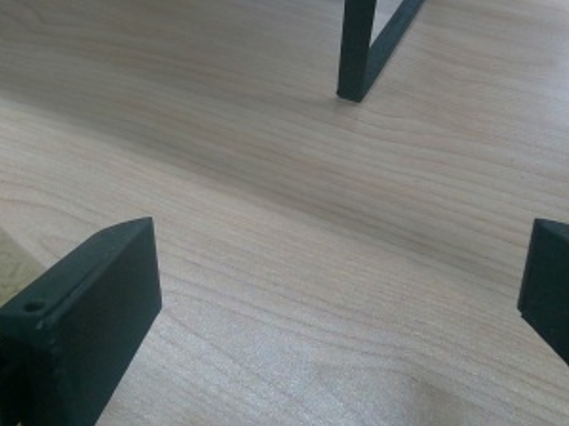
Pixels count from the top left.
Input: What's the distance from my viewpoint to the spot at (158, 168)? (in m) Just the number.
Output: 0.158
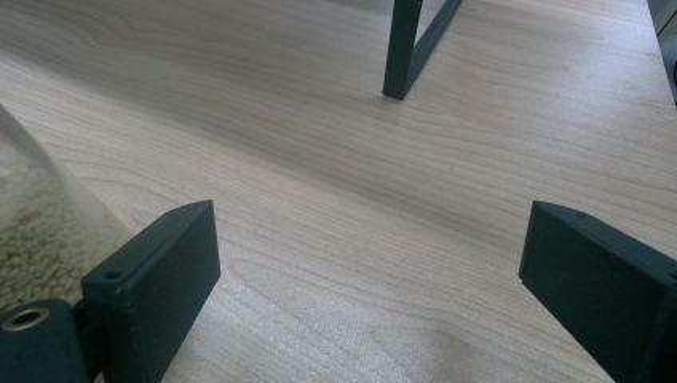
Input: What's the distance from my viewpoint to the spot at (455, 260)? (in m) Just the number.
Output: 0.124
